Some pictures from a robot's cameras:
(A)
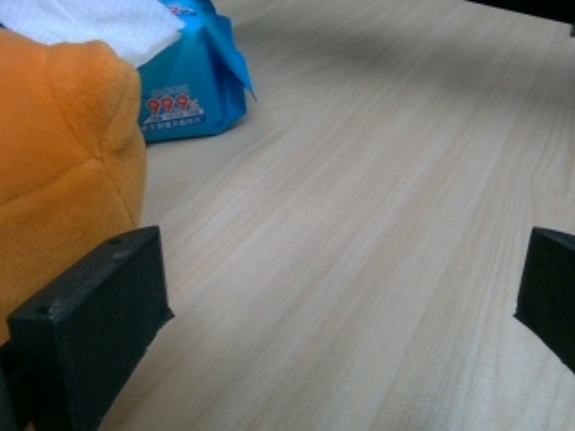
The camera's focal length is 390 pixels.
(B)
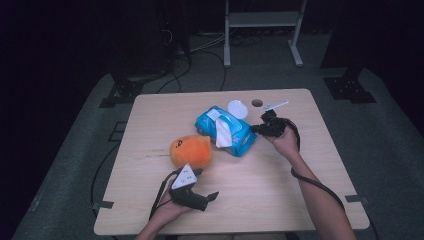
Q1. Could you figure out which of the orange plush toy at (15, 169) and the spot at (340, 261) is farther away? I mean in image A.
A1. spot at (340, 261)

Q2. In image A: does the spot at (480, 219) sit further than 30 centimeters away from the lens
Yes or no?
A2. No.

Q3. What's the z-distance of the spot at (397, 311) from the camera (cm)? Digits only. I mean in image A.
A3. 15.1

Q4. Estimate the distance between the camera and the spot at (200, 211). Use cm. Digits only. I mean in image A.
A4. 18.9

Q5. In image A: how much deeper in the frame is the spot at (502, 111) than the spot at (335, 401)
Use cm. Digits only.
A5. 13.2

